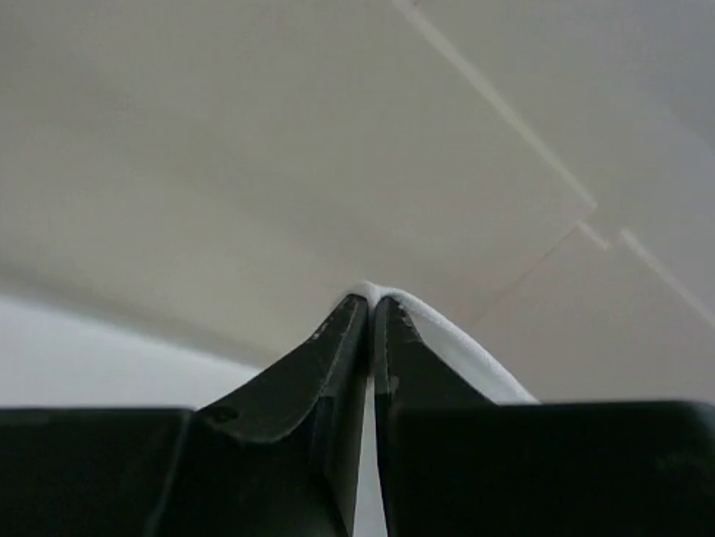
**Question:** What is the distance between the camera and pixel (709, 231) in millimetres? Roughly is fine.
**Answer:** 1037 mm.

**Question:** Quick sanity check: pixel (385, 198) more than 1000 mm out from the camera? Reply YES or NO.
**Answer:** NO.

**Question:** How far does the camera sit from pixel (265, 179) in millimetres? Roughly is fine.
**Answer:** 703 mm.

